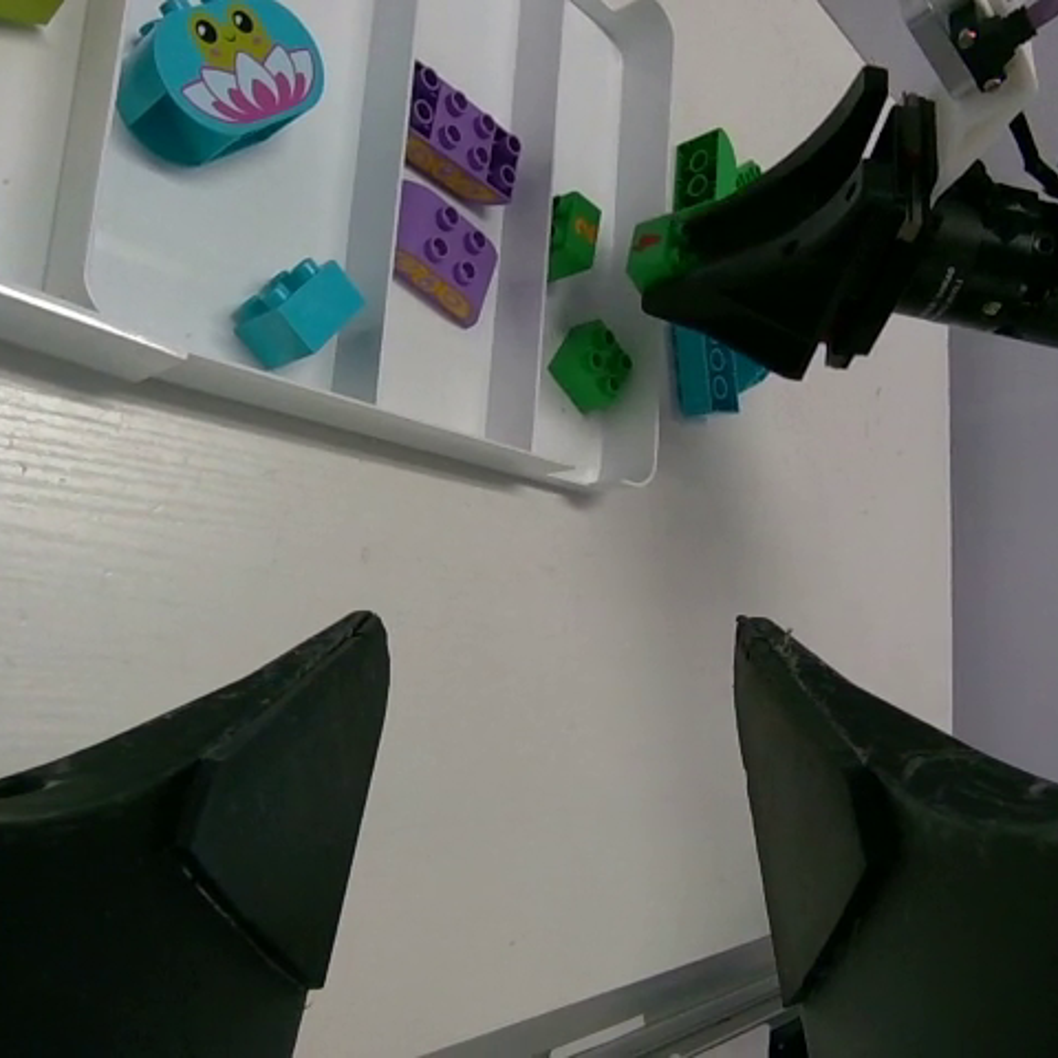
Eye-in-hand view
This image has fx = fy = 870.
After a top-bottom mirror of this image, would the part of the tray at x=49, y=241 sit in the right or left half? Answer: left
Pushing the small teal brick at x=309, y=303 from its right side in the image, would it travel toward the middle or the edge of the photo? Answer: the edge
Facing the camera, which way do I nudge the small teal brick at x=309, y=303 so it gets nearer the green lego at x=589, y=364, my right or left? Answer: left
